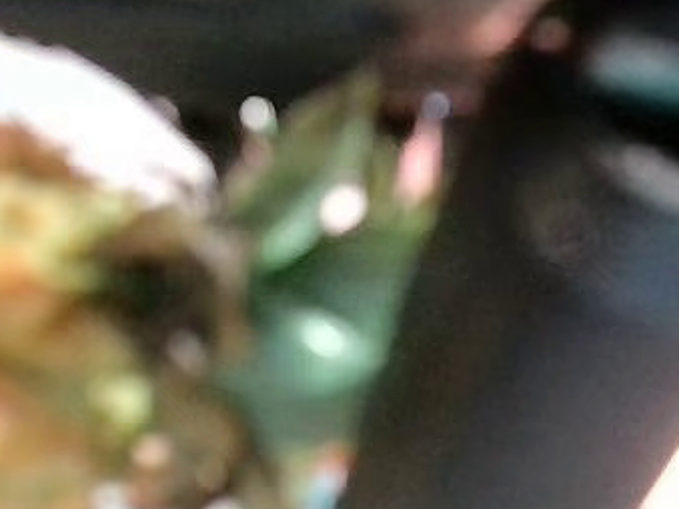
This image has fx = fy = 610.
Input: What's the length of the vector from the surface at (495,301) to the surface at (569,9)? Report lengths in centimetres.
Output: About 4.2 cm.
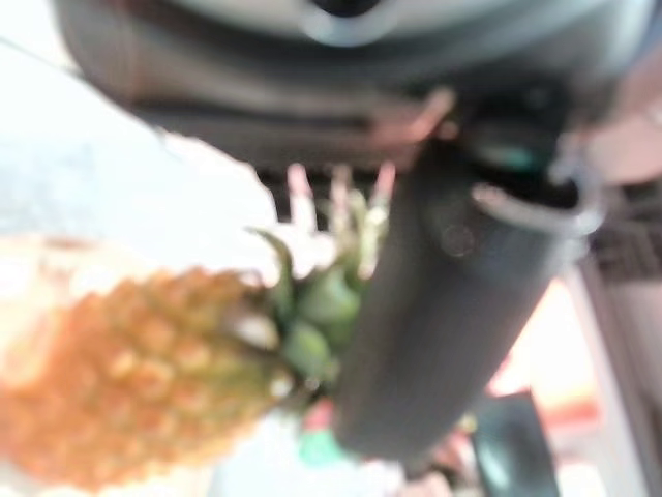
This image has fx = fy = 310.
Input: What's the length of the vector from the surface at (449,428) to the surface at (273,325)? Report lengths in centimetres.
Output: About 7.1 cm.
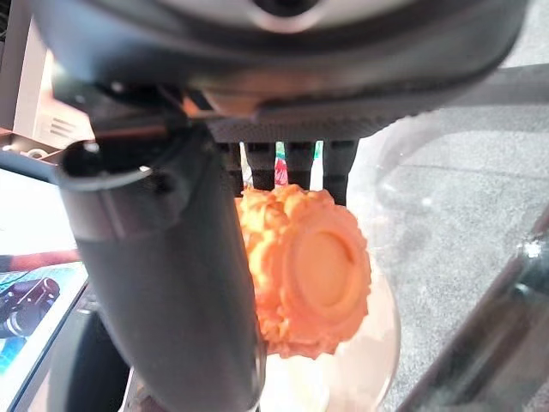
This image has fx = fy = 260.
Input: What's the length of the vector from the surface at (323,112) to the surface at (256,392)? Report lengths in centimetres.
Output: About 8.4 cm.
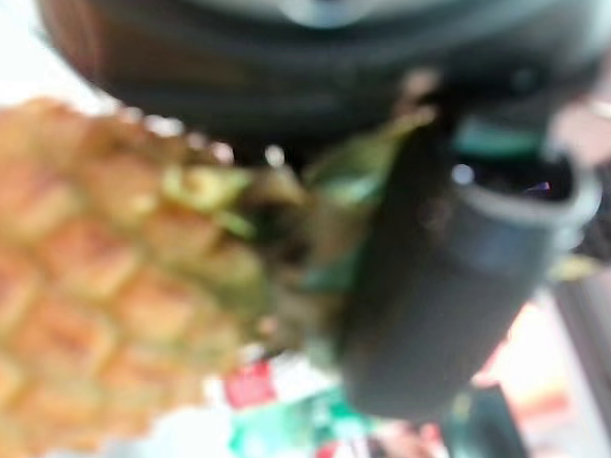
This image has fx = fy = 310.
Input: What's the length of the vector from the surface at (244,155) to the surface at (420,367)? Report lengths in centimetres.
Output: About 5.9 cm.
